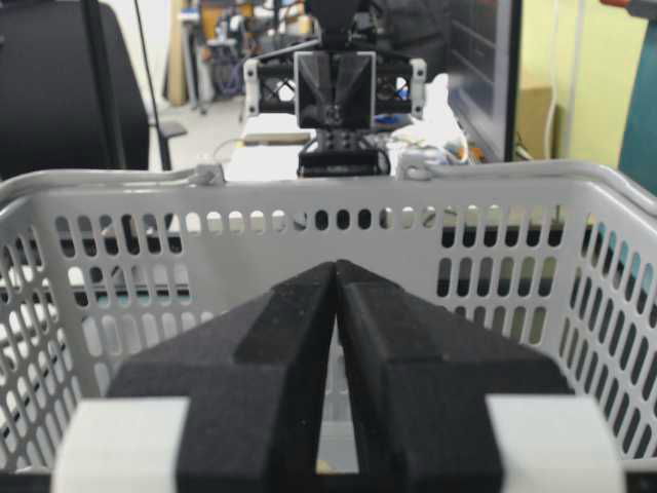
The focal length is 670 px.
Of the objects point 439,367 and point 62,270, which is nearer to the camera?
point 439,367

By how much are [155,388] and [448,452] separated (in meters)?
0.04

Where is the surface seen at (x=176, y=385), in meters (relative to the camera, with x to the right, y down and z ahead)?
(-0.018, 0.016, 0.081)

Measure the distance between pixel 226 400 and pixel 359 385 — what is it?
0.04 m

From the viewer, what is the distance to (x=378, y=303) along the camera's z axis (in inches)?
4.55

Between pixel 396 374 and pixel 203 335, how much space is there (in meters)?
0.03

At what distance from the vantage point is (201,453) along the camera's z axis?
77 mm

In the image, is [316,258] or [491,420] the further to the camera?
[316,258]

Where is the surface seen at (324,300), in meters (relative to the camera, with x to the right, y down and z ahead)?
(0.000, 0.008, 0.127)

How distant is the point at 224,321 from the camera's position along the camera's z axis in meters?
0.10

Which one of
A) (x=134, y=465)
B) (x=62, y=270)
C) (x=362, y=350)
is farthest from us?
(x=62, y=270)

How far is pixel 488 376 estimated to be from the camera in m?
0.08

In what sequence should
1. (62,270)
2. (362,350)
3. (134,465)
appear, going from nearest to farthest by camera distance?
(134,465)
(362,350)
(62,270)

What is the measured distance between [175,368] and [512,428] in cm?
4.2

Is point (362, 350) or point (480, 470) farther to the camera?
point (362, 350)

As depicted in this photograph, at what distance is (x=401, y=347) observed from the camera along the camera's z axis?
0.303 ft

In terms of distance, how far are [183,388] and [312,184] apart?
354 mm

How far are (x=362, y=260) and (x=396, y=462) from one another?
378 mm

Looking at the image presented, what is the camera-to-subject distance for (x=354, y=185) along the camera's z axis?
1.393ft

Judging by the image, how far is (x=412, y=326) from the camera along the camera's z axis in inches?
4.03

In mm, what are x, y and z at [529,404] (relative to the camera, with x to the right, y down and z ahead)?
(24, 17, 78)

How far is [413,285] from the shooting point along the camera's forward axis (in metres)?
0.47

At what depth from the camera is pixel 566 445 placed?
73 mm
